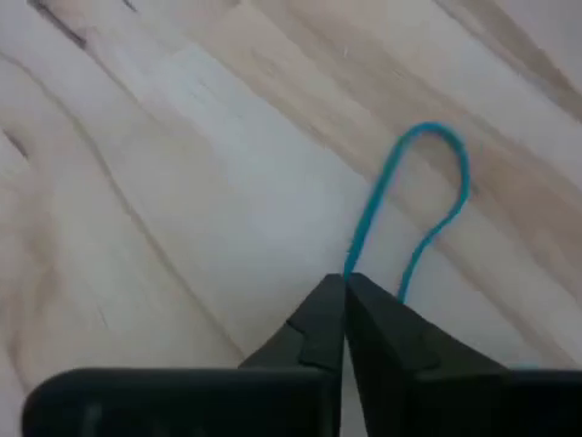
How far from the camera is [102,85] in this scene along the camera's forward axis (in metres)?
0.129

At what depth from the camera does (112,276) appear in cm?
11.5

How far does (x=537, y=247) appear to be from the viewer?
114 mm

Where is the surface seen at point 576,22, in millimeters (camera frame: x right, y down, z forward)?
(98, -67, 130)

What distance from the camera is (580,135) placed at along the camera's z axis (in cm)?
12.1

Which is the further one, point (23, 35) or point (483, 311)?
point (23, 35)

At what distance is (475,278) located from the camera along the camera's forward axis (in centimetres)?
11.2

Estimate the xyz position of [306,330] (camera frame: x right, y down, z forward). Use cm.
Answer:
(0.3, 2.0, 7.1)

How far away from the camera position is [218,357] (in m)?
0.110

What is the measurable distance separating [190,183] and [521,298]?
10.4 centimetres

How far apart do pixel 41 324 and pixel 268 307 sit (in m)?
0.064

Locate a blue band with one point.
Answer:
(374, 206)

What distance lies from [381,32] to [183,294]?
0.346 feet

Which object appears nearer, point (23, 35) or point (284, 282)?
point (284, 282)

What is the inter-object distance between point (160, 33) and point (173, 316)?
92 millimetres

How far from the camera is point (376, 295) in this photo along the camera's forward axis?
0.292ft

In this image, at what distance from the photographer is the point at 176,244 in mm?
117

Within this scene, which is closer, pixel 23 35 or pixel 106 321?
pixel 106 321
